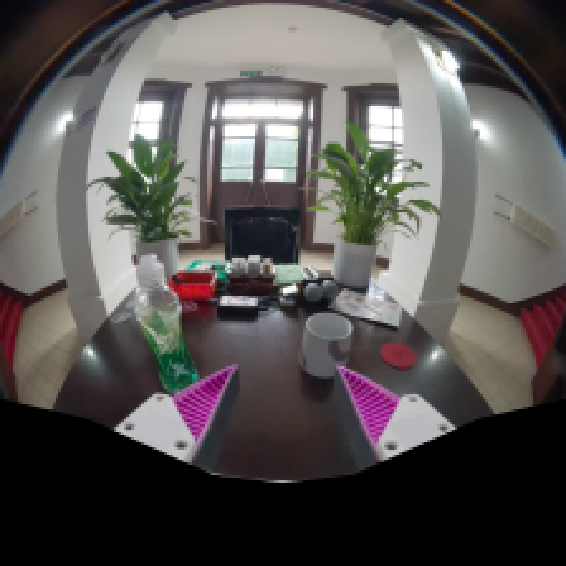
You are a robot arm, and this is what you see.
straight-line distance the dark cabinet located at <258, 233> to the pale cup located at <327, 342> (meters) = 0.894
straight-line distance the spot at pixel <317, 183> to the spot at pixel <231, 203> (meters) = 1.538
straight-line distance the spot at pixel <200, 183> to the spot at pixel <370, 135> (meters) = 2.933
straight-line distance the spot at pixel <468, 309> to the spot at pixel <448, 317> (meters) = 1.310
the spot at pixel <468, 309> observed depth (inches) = 78.4
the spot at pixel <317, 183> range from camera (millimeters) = 3352
